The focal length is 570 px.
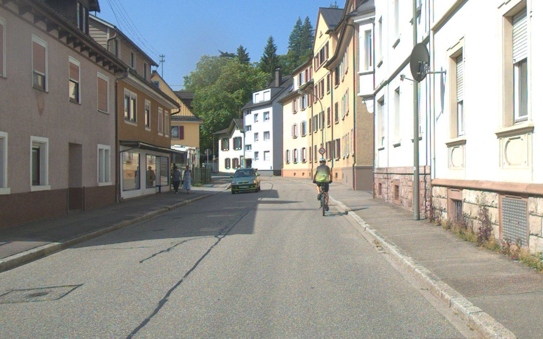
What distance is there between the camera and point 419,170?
1459cm

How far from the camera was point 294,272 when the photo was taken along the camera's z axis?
8.36 metres

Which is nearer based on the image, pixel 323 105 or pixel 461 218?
pixel 461 218

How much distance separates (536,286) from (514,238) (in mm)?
2476

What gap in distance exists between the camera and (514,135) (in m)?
8.68

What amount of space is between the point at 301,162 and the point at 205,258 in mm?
55935

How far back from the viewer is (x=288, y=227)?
47.2 ft

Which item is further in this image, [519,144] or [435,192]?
[435,192]

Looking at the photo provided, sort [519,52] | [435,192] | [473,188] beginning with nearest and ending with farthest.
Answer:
[519,52]
[473,188]
[435,192]

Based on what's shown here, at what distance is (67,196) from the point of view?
18492mm

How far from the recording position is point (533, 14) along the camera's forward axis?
7904 mm

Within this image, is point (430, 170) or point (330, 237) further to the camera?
point (430, 170)

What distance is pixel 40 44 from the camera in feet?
54.2

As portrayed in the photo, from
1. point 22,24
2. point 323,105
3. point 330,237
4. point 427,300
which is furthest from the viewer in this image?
point 323,105

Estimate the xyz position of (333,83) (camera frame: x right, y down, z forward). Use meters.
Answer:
(5.23, -6.95, 48.03)

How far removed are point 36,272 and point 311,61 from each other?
54.2m

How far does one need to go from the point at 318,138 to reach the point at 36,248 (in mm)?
45323

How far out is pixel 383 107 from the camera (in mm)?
23752

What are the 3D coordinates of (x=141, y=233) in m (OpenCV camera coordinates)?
(-3.22, 1.54, 14.40)

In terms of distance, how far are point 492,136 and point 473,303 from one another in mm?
4467

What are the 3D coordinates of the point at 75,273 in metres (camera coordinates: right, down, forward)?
(-3.01, 1.53, 8.96)

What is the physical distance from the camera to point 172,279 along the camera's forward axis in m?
7.92

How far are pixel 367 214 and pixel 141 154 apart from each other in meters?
15.0
